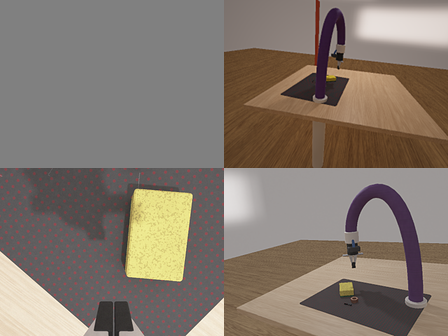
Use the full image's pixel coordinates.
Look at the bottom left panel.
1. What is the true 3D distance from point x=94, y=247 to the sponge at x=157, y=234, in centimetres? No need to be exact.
approximately 9 cm
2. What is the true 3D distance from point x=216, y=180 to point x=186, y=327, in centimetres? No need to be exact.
approximately 22 cm
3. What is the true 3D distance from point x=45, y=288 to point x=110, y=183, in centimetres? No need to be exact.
approximately 18 cm
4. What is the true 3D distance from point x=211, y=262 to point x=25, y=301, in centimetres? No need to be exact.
approximately 28 cm
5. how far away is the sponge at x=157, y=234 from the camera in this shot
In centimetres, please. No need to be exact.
approximately 18 cm
